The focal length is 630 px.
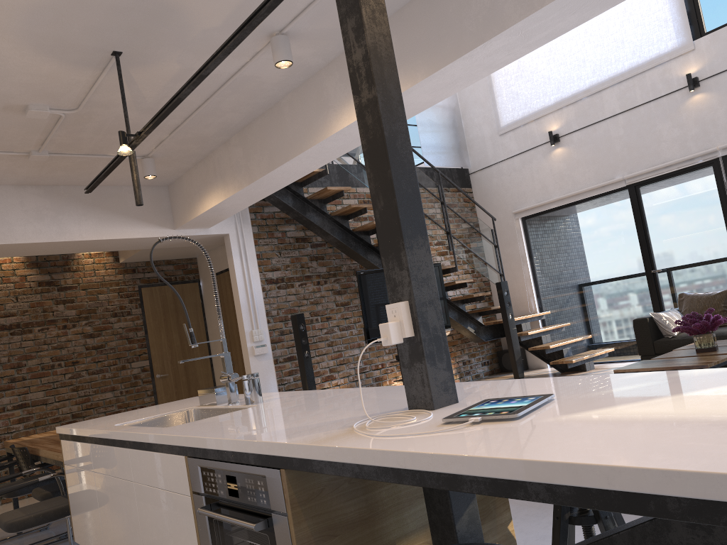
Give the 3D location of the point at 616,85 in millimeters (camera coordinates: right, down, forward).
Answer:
(2925, -2274, 7275)

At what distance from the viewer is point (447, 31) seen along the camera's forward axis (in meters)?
3.26

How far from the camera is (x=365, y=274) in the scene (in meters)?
6.36

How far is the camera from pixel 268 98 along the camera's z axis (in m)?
4.48

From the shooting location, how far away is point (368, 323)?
6310 mm

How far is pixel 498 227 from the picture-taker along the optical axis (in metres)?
8.78

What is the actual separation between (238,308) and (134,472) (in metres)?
4.12

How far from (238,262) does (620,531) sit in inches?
223

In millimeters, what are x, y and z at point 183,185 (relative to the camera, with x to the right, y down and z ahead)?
(-1704, -915, 5960)

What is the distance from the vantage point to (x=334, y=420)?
179 cm

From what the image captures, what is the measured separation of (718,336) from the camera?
5.51 metres

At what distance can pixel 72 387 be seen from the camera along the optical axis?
704 centimetres

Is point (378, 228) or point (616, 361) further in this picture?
point (616, 361)

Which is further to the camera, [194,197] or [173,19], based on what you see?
[194,197]

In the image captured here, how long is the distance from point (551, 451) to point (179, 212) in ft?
18.3

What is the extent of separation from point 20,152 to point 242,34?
3.10m

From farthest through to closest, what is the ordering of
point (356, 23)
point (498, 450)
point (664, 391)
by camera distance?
point (356, 23), point (664, 391), point (498, 450)

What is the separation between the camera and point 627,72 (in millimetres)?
7145

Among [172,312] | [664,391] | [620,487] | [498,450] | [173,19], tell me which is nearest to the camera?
[620,487]

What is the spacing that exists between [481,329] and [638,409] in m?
6.90

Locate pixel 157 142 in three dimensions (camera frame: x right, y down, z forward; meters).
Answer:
(-1.62, -1.10, 4.96)

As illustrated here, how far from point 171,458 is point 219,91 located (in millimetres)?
2738

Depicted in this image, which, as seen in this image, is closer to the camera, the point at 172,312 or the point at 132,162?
the point at 132,162
